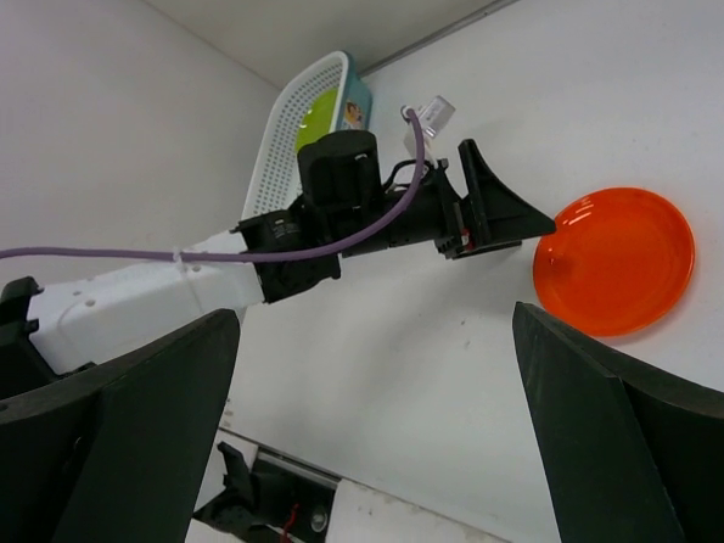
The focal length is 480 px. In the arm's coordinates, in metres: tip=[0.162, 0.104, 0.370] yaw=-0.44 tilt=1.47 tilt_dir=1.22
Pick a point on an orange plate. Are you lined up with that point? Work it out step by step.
Orange plate: pixel (612, 269)
Where the gripper would land, going straight down: (698, 453)
Offset right in the picture ≈ -0.019 m
Offset up in the picture ≈ 0.165 m
Picture right, in the arm's axes = (cos(yaw), sin(yaw)) = (cos(-0.44), sin(-0.44)) = (0.905, -0.426)
Picture up, in the arm's axes = (-sin(yaw), cos(yaw)) = (0.426, 0.905)
Move = offset right · picture right + offset up · picture up = -0.019 · (0.905, -0.426) + 0.165 · (0.426, 0.905) = (0.053, 0.157) m
Goal = tip + move = (0.162, 0.104) + (0.053, 0.157) = (0.215, 0.261) m
Distance to move = √(0.053² + 0.157²) = 0.166 m
Lined up (within 0.02 m)? 0.166 ≥ 0.02, so no
